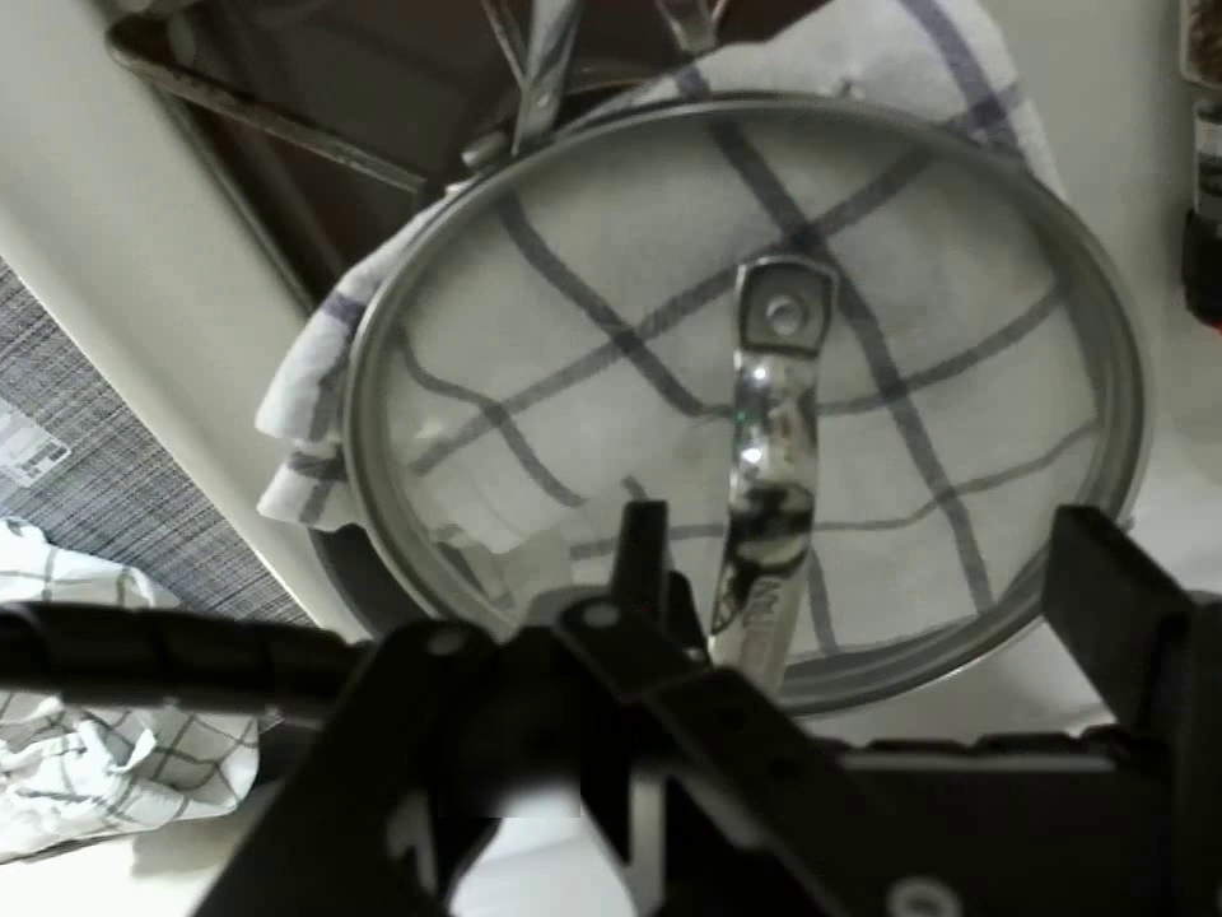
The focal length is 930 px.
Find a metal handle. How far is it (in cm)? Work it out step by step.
Position in the image: (775, 445)
Edge pixels: (729, 472), (817, 479)
Size in the image = sqrt((817 - 729)^2 + (479 - 472)^2) = 88 px
Real size: about 1.6 cm
Distance from the camera = focal length * real size / size in the image = 930 * 1.6 / 88 = 16.9 cm
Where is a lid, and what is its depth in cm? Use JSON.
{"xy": [682, 368], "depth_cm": 18.3}
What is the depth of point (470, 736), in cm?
10.9
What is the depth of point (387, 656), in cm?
11.1
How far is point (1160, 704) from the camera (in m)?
0.131
